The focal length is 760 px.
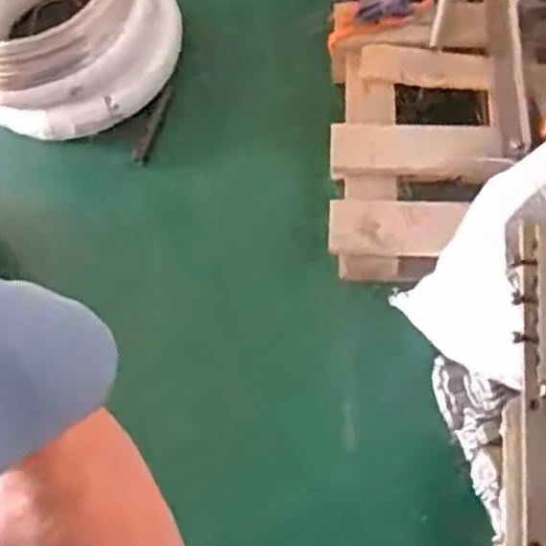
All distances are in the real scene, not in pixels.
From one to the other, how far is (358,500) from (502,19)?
919 millimetres

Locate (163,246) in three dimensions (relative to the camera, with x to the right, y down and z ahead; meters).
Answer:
(-0.241, -0.061, 1.726)

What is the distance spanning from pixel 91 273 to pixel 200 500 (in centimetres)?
59.6

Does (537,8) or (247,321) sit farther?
(247,321)

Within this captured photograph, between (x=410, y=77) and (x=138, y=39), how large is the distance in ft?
1.656

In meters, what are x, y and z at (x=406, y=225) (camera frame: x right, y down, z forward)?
(0.230, -0.083, 1.288)

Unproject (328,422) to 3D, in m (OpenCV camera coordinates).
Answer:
(0.106, 0.280, 1.432)

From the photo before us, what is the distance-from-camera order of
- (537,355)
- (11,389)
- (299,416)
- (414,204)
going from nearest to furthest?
(11,389) < (537,355) < (414,204) < (299,416)

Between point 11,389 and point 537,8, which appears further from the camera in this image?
point 537,8

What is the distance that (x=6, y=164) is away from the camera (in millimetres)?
1760

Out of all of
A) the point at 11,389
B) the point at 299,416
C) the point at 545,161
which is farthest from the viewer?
the point at 299,416

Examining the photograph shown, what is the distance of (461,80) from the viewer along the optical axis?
138.7 centimetres

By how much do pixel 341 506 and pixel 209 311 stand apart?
51.3 cm

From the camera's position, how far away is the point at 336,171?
4.484 ft

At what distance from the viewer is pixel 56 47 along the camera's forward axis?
1.377m

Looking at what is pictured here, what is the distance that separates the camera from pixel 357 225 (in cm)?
130.8

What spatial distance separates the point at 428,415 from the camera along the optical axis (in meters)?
1.330

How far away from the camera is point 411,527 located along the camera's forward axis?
126.2 cm

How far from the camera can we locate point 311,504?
1.357 metres

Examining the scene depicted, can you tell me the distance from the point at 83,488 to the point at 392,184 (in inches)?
42.47

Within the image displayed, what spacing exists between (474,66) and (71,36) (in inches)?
28.89

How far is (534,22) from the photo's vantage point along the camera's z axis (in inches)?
53.84
